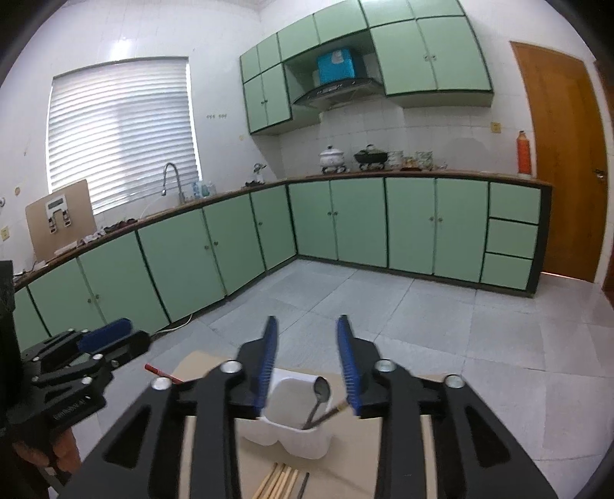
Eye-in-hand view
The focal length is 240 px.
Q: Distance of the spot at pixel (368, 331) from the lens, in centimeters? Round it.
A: 123 cm
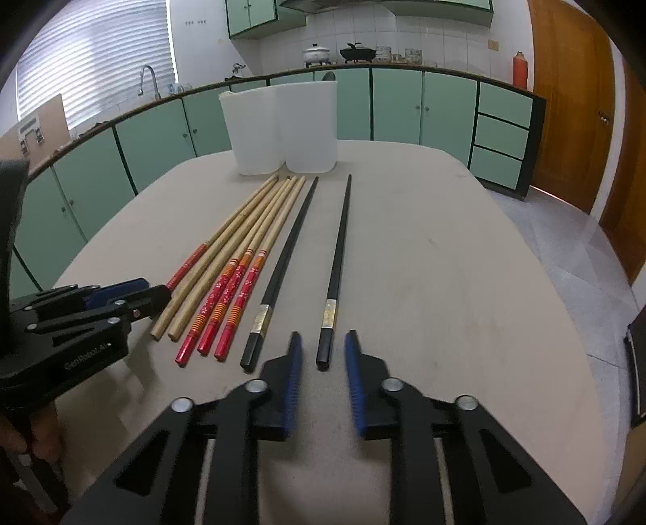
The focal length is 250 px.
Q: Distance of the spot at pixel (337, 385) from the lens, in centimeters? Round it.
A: 11 cm
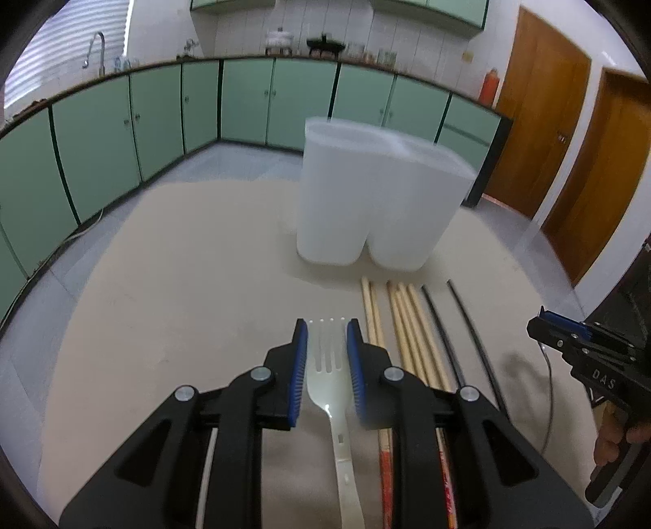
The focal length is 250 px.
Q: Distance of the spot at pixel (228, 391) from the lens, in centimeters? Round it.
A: 7 cm
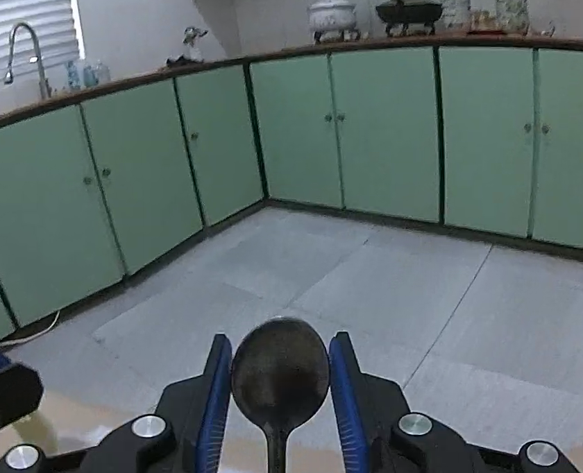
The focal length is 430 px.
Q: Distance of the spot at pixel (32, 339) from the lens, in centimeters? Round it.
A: 133 cm
